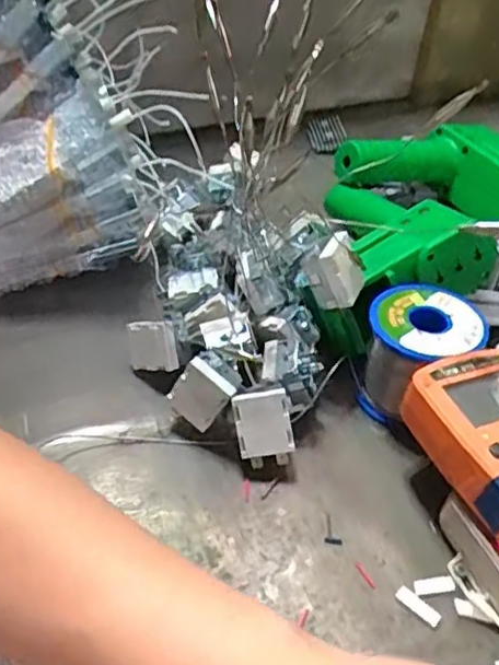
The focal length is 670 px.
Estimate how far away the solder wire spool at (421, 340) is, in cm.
41.6
